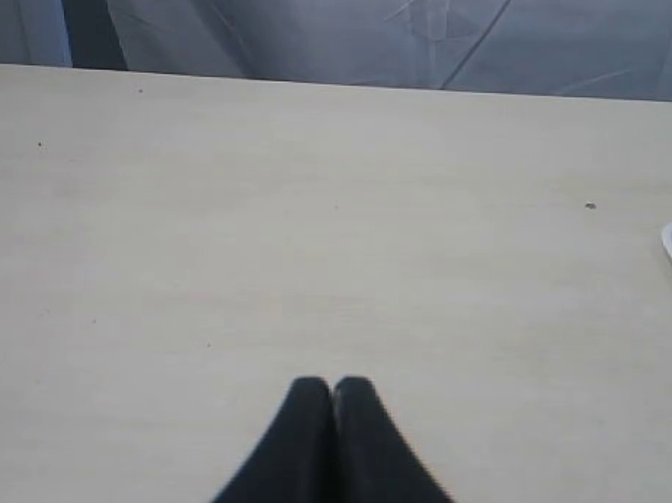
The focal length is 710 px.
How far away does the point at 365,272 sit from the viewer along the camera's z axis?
1.434 feet

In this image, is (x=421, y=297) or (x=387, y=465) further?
(x=421, y=297)

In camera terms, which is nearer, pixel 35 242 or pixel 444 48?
pixel 35 242

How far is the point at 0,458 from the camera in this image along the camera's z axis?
12.36 inches

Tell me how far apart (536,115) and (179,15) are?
1.460 ft

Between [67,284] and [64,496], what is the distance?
0.479ft

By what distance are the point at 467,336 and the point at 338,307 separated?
0.07 m

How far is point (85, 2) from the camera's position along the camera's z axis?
0.89 m

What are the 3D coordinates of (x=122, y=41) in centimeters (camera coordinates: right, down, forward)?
(-26.4, -26.1, 88.4)

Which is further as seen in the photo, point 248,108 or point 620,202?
point 248,108

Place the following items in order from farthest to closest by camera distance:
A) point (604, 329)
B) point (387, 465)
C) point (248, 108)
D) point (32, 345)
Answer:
1. point (248, 108)
2. point (604, 329)
3. point (32, 345)
4. point (387, 465)

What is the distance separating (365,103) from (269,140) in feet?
0.38

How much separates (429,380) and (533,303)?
9.5 cm

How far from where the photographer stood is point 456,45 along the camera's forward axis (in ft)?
2.67

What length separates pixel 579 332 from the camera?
402mm

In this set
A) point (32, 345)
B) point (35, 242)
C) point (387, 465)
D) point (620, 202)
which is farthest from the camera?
point (620, 202)

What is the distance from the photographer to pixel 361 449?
0.300 ft

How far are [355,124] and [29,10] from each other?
0.54 metres

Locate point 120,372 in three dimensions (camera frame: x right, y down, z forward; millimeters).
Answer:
(-108, 61, 359)

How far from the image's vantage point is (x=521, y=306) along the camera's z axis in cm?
41.8

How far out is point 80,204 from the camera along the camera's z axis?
1.592ft

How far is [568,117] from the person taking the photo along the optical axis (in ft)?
2.12

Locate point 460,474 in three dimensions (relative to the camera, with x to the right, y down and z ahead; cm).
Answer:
(5.5, 9.8, 31.9)
